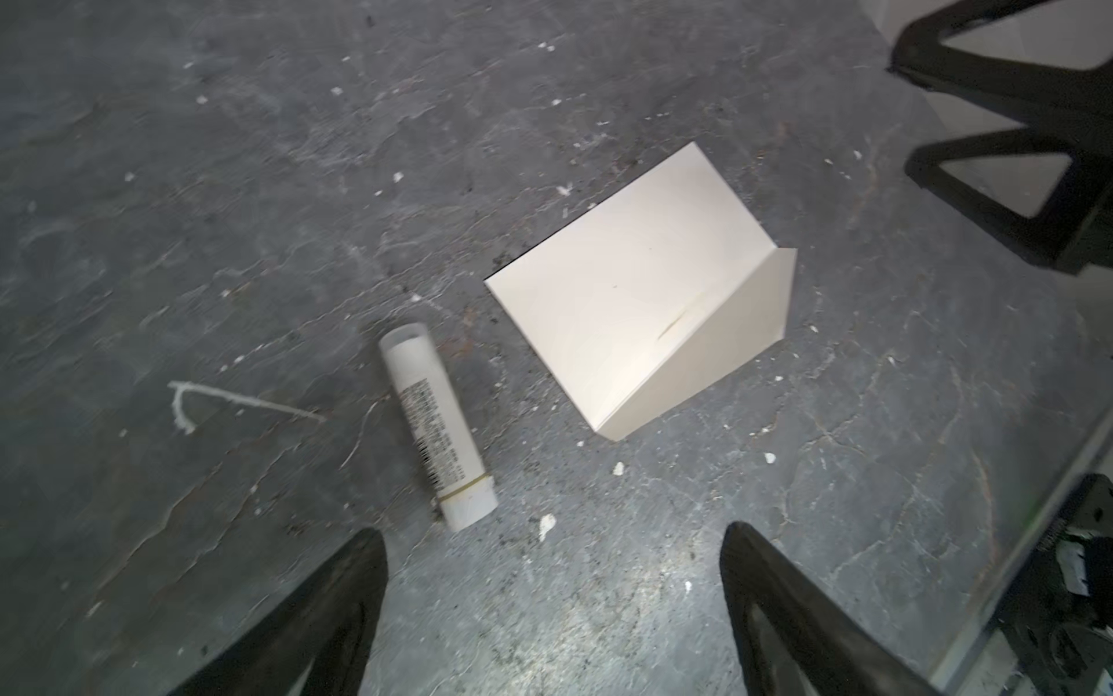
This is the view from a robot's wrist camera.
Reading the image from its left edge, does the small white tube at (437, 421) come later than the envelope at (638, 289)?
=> No
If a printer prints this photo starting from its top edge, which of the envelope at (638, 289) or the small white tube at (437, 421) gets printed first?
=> The envelope
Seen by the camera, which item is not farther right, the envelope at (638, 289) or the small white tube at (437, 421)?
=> The small white tube
